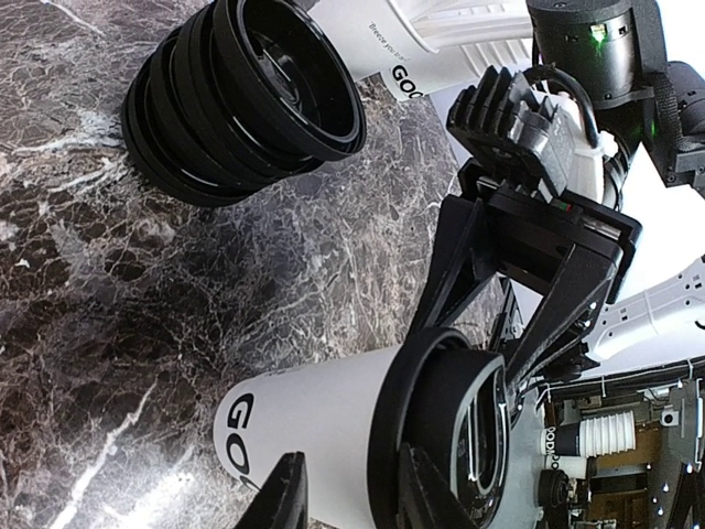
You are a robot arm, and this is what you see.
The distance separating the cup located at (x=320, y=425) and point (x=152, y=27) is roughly 23.5 cm.
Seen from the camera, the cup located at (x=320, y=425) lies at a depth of 10.6 cm.
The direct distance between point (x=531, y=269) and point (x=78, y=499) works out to 24.7 cm.
